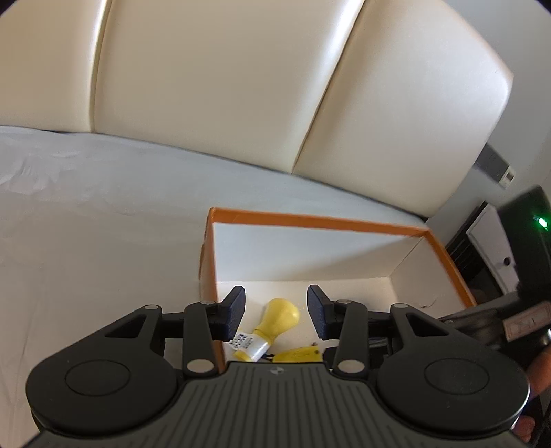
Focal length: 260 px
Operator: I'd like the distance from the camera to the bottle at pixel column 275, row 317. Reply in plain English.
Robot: As far as I can tell, the bottle at pixel column 275, row 317 is 249 mm from the camera.
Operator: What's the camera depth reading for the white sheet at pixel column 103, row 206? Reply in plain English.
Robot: The white sheet at pixel column 103, row 206 appears at a camera distance of 312 mm.
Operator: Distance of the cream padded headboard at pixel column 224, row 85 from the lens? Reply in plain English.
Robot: As far as I can tell, the cream padded headboard at pixel column 224, row 85 is 405 mm from the camera.
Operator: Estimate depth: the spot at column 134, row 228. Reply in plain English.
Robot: Relative to the camera, the spot at column 134, row 228 sits at a depth of 307 mm.
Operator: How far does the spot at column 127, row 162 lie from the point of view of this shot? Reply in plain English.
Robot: The distance from the camera to the spot at column 127, row 162 comes out to 399 mm.
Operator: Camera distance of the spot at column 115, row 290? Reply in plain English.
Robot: Relative to the camera, the spot at column 115, row 290 sits at a depth of 238 mm.
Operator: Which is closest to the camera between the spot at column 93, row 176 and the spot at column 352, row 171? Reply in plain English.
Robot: Measured from the camera, the closer of the spot at column 93, row 176 and the spot at column 352, row 171 is the spot at column 93, row 176.
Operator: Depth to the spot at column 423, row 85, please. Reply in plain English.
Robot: In camera coordinates, the spot at column 423, row 85 has a depth of 403 mm.
